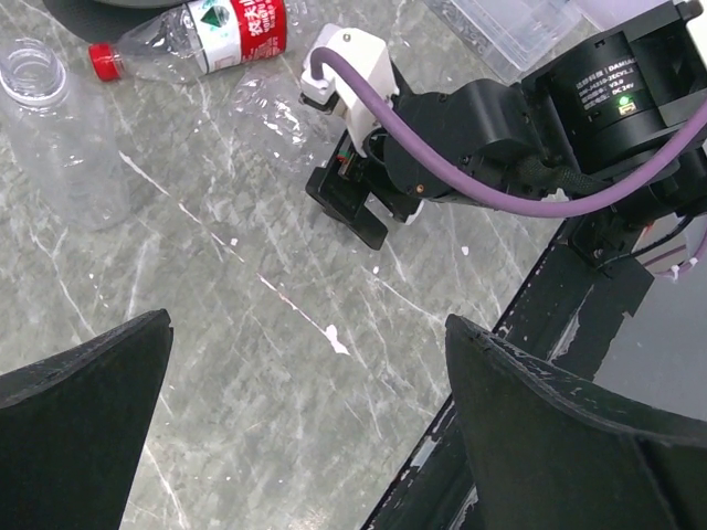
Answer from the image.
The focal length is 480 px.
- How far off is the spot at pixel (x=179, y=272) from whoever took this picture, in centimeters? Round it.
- 42 cm
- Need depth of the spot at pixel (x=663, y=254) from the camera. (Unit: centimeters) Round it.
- 60 cm
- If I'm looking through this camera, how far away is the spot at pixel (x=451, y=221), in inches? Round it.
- 21 in
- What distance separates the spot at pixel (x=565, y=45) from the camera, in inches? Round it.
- 26 in
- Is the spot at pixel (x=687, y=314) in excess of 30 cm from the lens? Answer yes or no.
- yes
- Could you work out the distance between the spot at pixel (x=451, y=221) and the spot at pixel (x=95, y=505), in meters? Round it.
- 0.47 m
